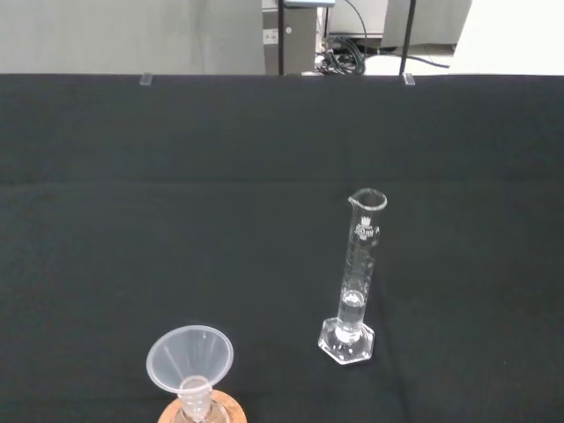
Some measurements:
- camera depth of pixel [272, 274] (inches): 26
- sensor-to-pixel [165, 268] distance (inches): 26
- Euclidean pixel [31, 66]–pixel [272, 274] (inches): 64
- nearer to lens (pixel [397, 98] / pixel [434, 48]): pixel [397, 98]
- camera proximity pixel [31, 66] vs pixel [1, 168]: pixel [1, 168]
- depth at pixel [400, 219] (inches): 29
